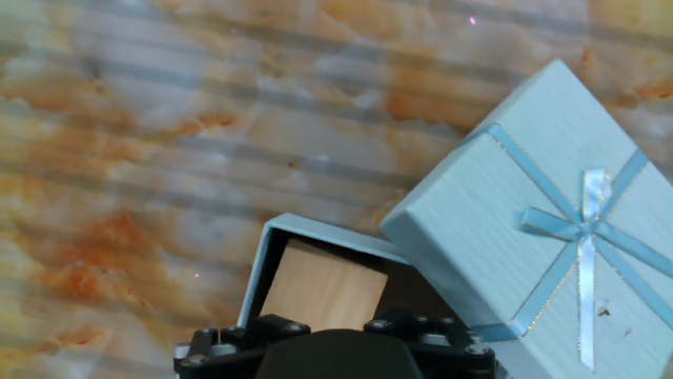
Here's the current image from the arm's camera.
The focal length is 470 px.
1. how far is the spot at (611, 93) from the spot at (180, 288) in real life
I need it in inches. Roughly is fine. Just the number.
12
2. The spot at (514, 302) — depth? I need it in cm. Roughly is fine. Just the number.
22
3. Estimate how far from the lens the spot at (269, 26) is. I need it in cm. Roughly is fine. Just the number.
31
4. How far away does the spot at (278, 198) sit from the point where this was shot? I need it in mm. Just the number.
320
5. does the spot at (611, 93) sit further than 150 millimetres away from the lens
Yes
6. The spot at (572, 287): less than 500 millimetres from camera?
Yes
